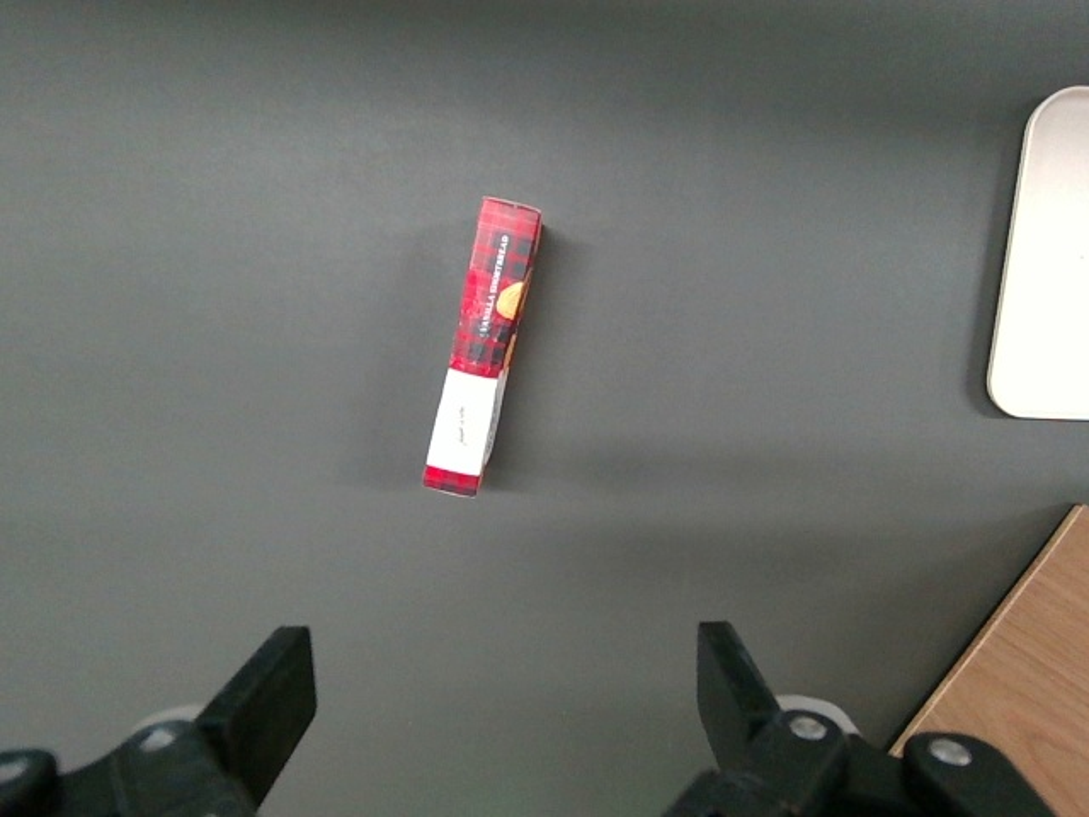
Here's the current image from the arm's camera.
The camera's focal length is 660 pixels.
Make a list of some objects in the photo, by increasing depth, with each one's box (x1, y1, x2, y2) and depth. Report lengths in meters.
1. red plaid box: [424, 197, 541, 497]; 0.452 m
2. white tray: [989, 87, 1089, 420]; 0.558 m

